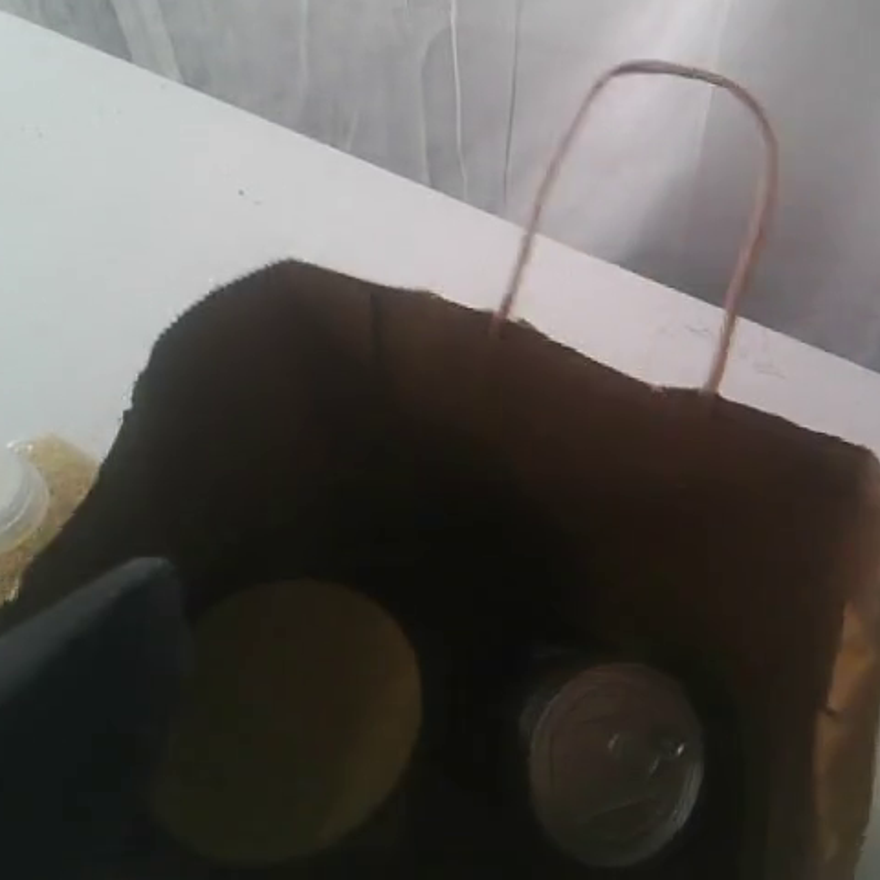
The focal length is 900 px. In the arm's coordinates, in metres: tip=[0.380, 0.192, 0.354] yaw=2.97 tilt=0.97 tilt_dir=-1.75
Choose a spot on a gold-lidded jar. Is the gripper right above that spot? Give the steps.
Gold-lidded jar: pixel (296, 715)
Where the gripper would land: below the picture
Offset right in the picture ~ -0.075 m
Offset up in the picture ~ 0.040 m
Picture right, in the arm's axes = (cos(yaw), sin(yaw)) = (cos(2.97), sin(2.97)) = (-0.985, 0.171)
Picture up, in the arm's axes = (-sin(yaw), cos(yaw)) = (-0.171, -0.985)
Move = offset right * picture right + offset up * picture up = -0.075 * (-0.985, 0.171) + 0.040 * (-0.171, -0.985) = (0.067, -0.052) m
New position = tip + move = (0.380, 0.192) + (0.067, -0.052) = (0.447, 0.140) m
Distance to move = sqrt(0.067**2 + (-0.052)**2) = 0.085 m
Lined up (within 0.02 m)? 0.085 >= 0.02, so no
